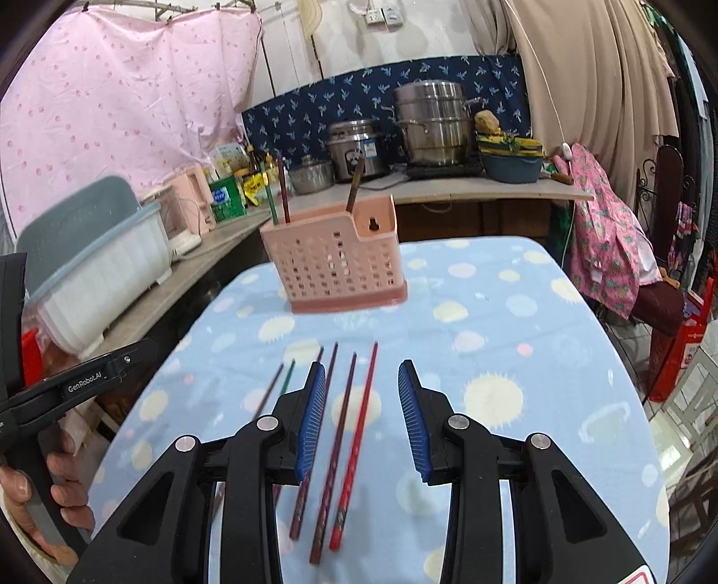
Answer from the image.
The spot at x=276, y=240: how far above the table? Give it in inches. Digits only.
4.9
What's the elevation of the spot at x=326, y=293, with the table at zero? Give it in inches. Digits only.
1.1
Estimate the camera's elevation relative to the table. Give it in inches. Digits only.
9.3
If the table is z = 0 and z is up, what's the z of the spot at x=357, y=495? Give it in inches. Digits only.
0.0
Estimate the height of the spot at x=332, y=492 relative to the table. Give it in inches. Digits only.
0.0
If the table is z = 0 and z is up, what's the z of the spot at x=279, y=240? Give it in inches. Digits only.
4.9
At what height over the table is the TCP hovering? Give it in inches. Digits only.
5.3
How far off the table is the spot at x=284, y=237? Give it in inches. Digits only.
5.0
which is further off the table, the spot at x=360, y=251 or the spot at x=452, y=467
spot at x=452, y=467
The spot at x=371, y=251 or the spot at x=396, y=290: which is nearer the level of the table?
spot at x=396, y=290
